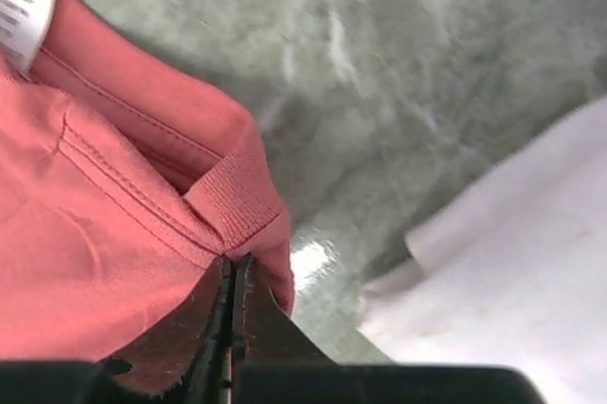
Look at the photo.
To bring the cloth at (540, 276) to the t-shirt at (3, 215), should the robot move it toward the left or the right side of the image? left
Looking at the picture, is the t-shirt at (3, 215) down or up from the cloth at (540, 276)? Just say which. up
